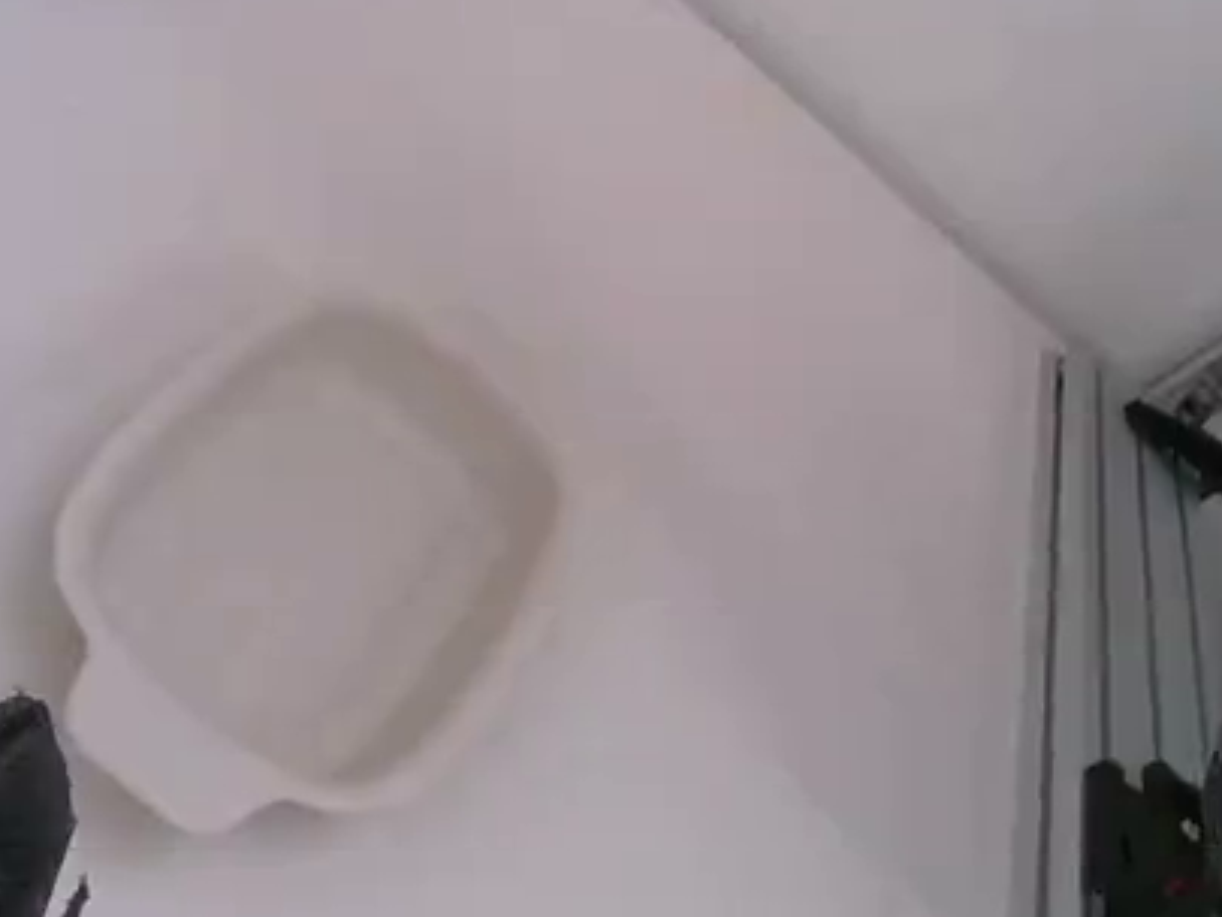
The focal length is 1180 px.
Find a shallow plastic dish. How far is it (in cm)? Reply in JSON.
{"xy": [303, 550], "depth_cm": 42.3}
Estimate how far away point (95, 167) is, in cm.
47.4
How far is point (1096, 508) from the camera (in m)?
0.764
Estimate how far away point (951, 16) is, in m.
0.866
